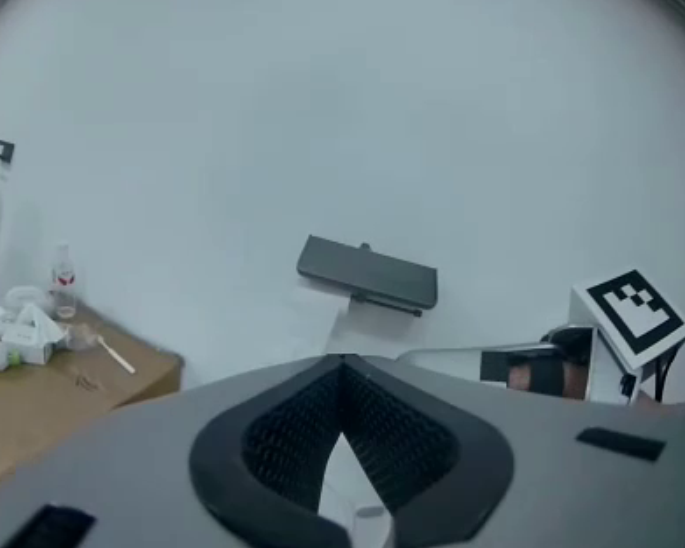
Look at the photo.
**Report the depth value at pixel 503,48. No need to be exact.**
48 cm

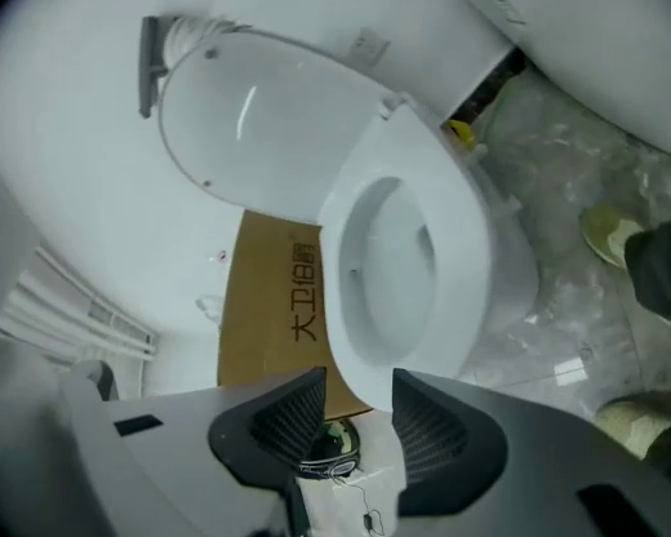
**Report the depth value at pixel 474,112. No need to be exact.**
48 cm

